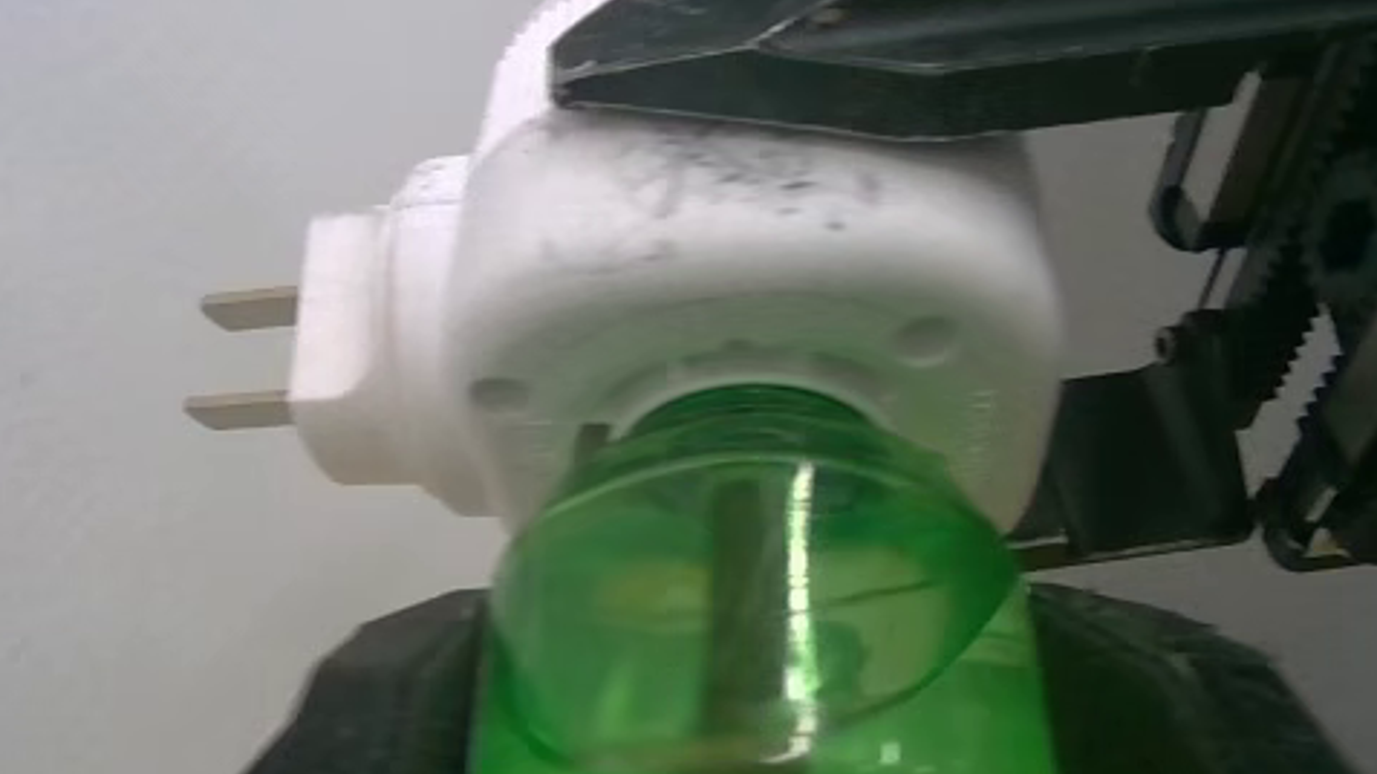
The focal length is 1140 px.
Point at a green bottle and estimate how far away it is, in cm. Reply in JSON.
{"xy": [760, 717], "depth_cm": 7.0}
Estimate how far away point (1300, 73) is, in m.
0.080
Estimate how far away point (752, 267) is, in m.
0.081
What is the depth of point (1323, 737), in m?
0.069
